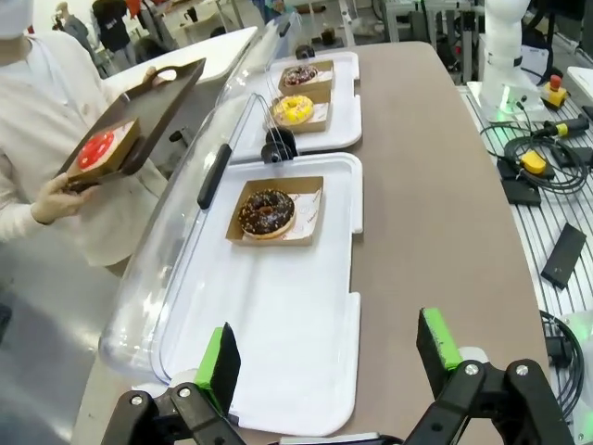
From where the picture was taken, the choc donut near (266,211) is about 21.0 inches away.
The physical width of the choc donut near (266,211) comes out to 3.6 inches.
